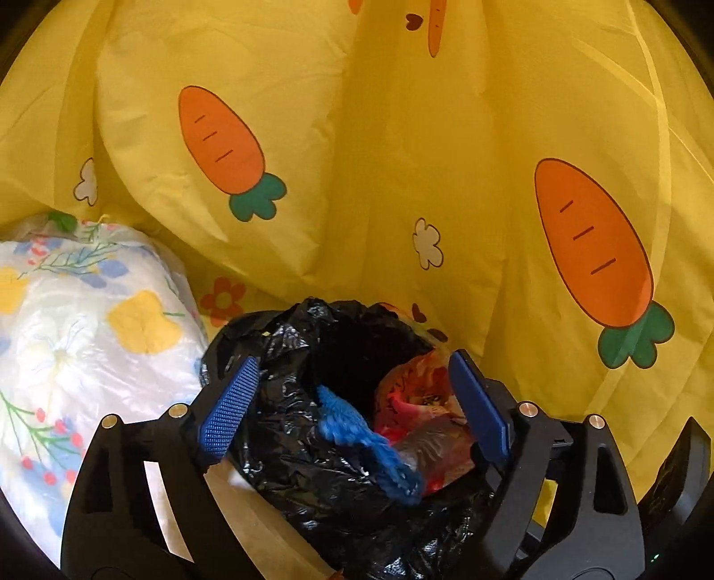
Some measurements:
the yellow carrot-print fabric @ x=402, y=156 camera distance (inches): 12.5
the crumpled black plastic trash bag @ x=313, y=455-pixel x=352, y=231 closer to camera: crumpled black plastic trash bag @ x=313, y=455
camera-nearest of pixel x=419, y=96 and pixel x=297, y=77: pixel x=297, y=77
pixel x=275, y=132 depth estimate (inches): 8.6
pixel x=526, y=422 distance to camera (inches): 2.4
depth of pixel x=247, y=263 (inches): 12.4
